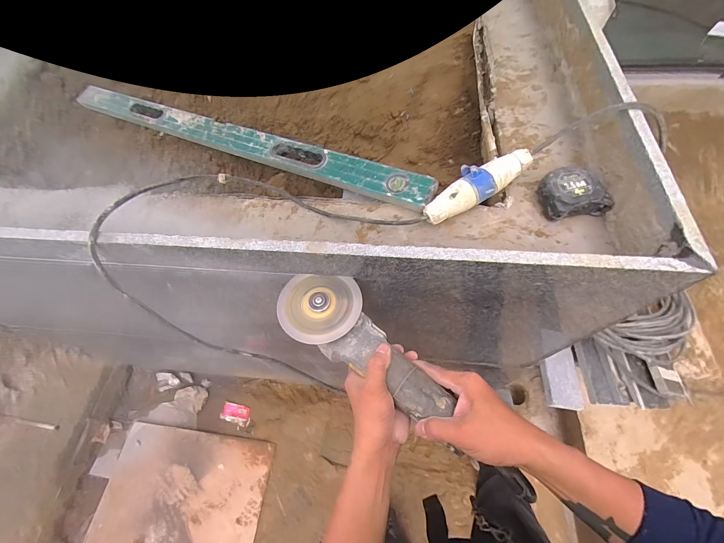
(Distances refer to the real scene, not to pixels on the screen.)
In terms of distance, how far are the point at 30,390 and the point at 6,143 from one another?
2.590 feet

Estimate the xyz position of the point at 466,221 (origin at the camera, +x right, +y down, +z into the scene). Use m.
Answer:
(0.172, -0.081, 0.511)

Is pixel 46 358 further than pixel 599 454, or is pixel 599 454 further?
pixel 599 454

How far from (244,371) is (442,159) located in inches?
46.76

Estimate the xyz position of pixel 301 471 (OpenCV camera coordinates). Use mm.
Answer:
(-232, 763, 1187)

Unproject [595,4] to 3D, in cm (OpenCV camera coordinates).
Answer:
(83.9, -96.0, 112.2)

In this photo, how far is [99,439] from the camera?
1275mm

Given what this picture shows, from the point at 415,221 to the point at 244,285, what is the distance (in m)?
0.289

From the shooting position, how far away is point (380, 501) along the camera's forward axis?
33.4 centimetres

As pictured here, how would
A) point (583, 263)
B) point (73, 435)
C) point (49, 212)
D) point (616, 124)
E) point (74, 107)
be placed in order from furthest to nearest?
point (73, 435), point (74, 107), point (49, 212), point (616, 124), point (583, 263)

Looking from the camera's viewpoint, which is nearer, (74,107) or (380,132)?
(380,132)

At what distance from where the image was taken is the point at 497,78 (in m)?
0.687

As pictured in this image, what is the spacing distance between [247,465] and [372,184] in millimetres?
1223

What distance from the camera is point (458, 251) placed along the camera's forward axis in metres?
0.366

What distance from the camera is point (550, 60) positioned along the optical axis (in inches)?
27.26

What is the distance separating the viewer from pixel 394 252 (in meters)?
0.370

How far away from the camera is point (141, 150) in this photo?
0.714 meters

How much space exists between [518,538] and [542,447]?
1.085ft

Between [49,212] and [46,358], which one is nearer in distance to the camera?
[49,212]

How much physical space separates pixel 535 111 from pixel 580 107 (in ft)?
0.243

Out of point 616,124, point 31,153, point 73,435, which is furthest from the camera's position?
point 73,435

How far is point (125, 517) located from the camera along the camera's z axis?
1.178m

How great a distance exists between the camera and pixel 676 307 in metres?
0.799
